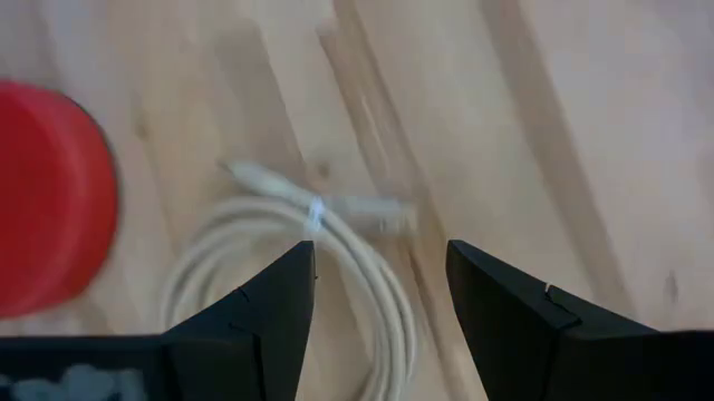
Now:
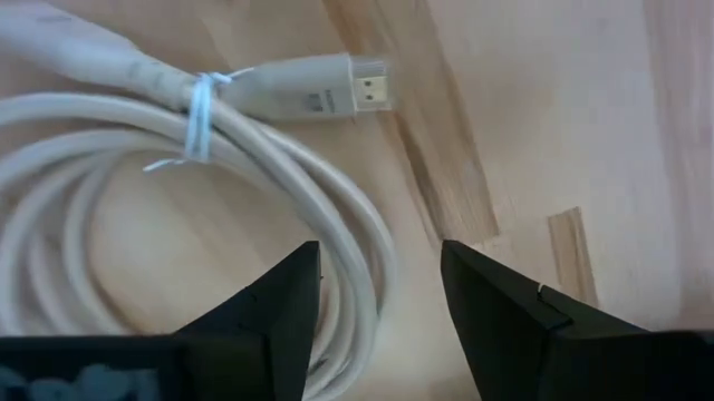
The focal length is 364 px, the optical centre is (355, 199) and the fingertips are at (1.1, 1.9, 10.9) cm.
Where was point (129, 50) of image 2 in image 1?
[286, 181]
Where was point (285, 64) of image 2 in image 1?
[362, 199]
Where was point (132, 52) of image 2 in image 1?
[287, 182]
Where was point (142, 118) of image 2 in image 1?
[286, 211]
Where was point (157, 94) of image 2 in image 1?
[295, 200]
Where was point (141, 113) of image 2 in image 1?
[286, 208]
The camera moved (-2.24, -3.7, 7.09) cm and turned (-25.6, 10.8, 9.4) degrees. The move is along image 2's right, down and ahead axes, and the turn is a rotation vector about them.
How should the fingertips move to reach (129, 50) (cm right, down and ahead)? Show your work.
In image 1: (286, 181)
Lens distortion: small
Without the rotation = (286, 181) rotated by (25.6, -10.8, -9.4) degrees = (178, 17)
Parallax in x = 178 − 129 = 49 px
Pixels from centre = 178 − 355 = -177 px
Depth = (focal length × move right − pixels from centre × move ahead) ÷ parallax = (364 × (-2.24) − (-177) × 7.09) ÷ 49 = (-815.36 − (-1254.93)) ÷ 49 = 439.57 ÷ 49 = 9.0 cm
Right of the camera = (x − centre x) × depth ÷ focal length = (129 − 355) × 9.0 ÷ 364 = -5.6 cm
Down from the camera = (y − centre y) × depth ÷ focal length = (50 − 199) × 9.0 ÷ 364 = -3.7 cm
Offset = (right, down, depth) − fingertips = (-5.6, -3.7, 9.0) − (1.1, 1.9, 10.9) = (-6.7, -5.6, -1.9) cm
Between the fingers? no
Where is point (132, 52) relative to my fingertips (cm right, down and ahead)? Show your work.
In image 1: (287, 182)
Lens distortion: small
Without the rotation = (287, 182) rotated by (25.6, -10.8, -9.4) degrees = (180, 18)
Parallax in x = 180 − 132 = 48 px
Pixels from centre = 180 − 355 = -175 px
Depth = (focal length × move right − pixels from centre × move ahead) ÷ parallax = (364 × (-2.24) − (-175) × 7.09) ÷ 48 = (-815.36 − (-1240.75)) ÷ 48 = 425.39 ÷ 48 = 8.9 cm
Right of the camera = (x − centre x) × depth ÷ focal length = (132 − 355) × 8.9 ÷ 364 = -5.5 cm
Down from the camera = (y − centre y) × depth ÷ focal length = (52 − 199) × 8.9 ÷ 364 = -3.6 cm
Offset = (right, down, depth) − fingertips = (-5.5, -3.6, 8.9) − (1.1, 1.9, 10.9) = (-6.6, -5.5, -2.0) cm
Between the fingers? no
